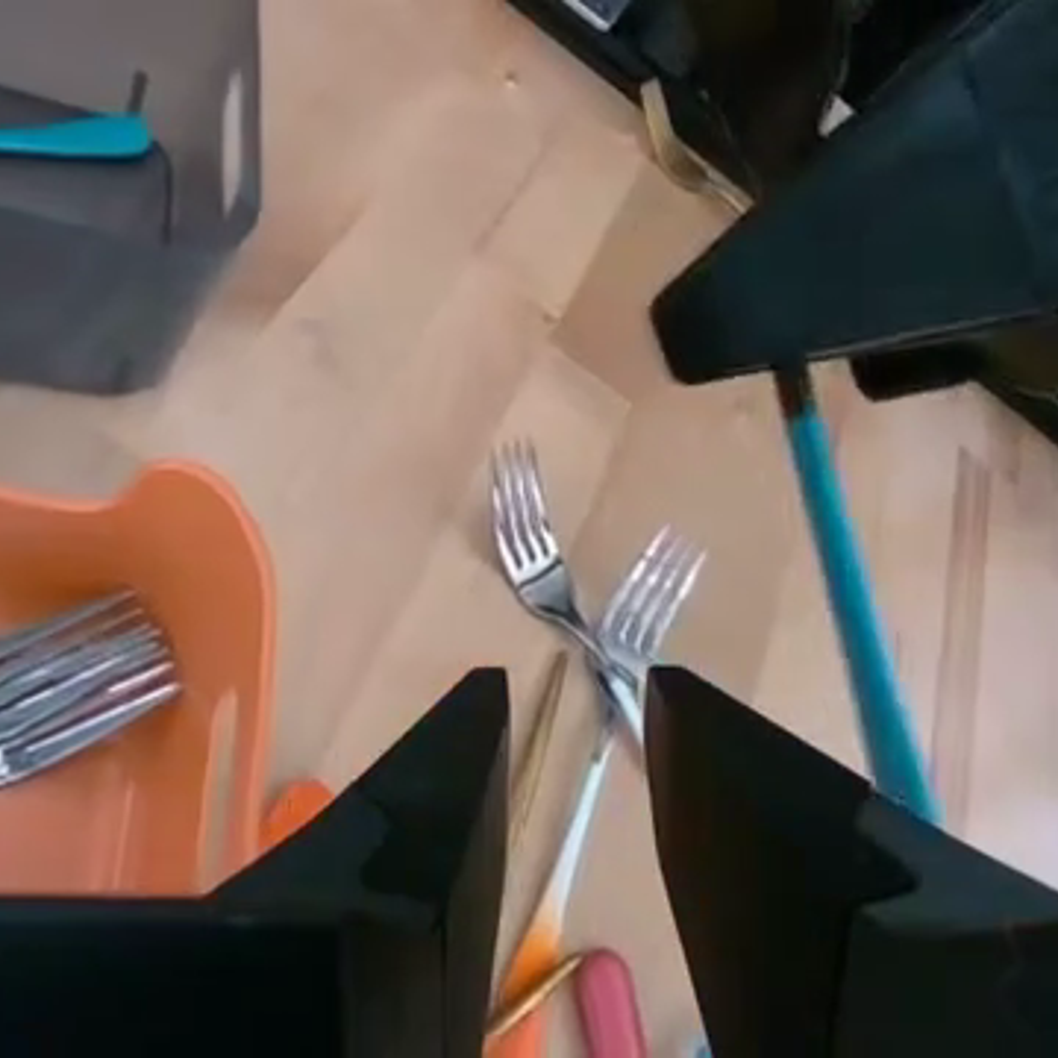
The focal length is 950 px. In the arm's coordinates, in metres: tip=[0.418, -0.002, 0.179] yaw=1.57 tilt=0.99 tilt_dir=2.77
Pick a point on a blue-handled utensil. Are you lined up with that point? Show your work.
Blue-handled utensil: at (4, 133)
Going straight down, the gripper lands at: (190, 928)
Offset right in the image ≈ -0.103 m
Offset up in the image ≈ 0.235 m
Image right, in the arm's axes = (cos(yaw), sin(yaw)) = (cos(1.57), sin(1.57)) = (0.001, 1.000)
Image up, in the arm's axes = (-sin(yaw), cos(yaw)) = (-1.000, 0.001)
Move = offset right * image right + offset up * image up = -0.103 * (0.001, 1.000) + 0.235 * (-1.000, 0.001) = (-0.235, -0.103) m
Goal = tip + move = (0.418, -0.002) + (-0.235, -0.103) = (0.183, -0.105) m
Length of the move = sqrt((-0.235)^2 + (-0.103)^2) = 0.257 m
Lined up (within 0.02 m)? 0.257 >= 0.02, so no
